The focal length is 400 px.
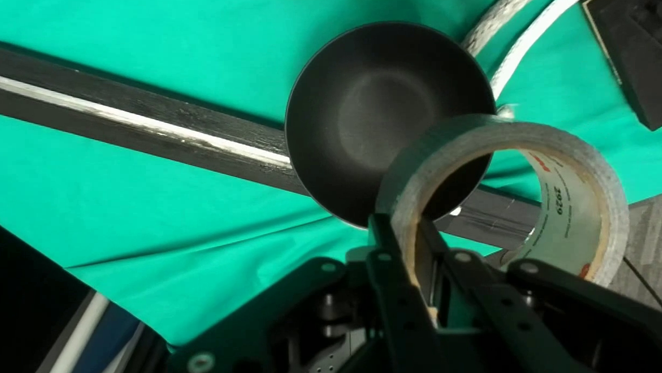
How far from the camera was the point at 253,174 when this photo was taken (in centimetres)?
40.1

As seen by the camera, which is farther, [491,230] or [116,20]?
[491,230]

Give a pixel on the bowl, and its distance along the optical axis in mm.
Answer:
(381, 100), 363 mm

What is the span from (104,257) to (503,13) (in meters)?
0.524

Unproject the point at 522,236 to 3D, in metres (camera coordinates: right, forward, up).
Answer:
(0.222, 0.462, -0.058)

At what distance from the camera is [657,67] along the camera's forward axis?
0.337 meters

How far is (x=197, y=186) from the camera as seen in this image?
1.427ft

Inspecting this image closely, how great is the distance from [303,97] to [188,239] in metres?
0.258

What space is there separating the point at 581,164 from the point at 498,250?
35.1 centimetres

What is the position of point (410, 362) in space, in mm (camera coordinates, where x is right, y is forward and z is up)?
(15, 75, -34)

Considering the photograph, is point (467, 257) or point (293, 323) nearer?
point (293, 323)

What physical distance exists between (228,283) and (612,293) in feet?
1.575

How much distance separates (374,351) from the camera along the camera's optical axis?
0.089 m

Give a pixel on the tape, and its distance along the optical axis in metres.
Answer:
(570, 209), 0.181 metres

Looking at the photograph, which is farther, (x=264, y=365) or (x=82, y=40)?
(x=82, y=40)

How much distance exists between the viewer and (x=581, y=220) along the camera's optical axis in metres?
0.174

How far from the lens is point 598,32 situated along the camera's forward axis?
1.088ft

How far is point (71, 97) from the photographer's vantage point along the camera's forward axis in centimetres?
35.2

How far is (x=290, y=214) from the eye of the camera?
1.495 feet
